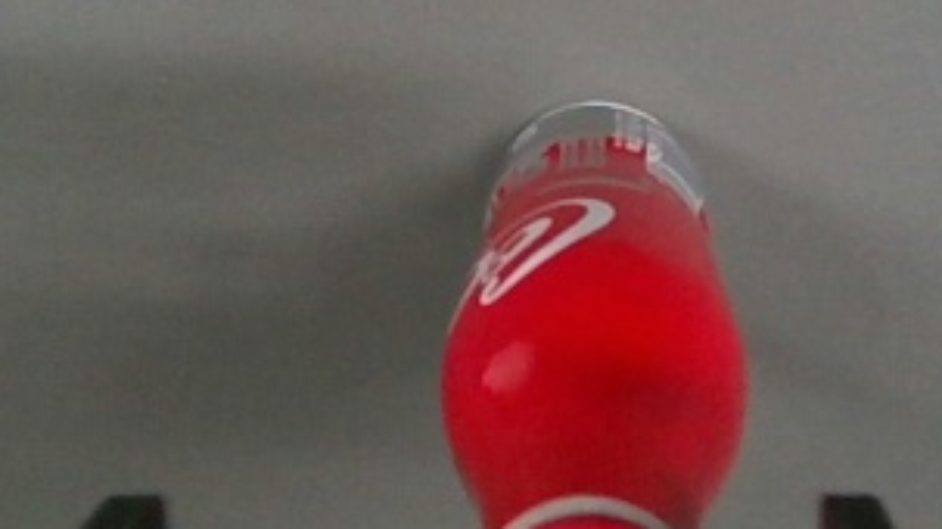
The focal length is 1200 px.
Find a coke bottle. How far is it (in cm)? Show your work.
Location: (592, 359)
Endpoints: (455, 454), (735, 454)
Apparent size = 735 - 455 = 280 px
Physical size ≈ 4.1 cm
Depth = focal length · physical size / apparent size = 1200 · 4.1 / 280 = 17.6 cm
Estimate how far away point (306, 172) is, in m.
0.300
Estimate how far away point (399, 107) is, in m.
0.295
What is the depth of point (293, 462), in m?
0.317
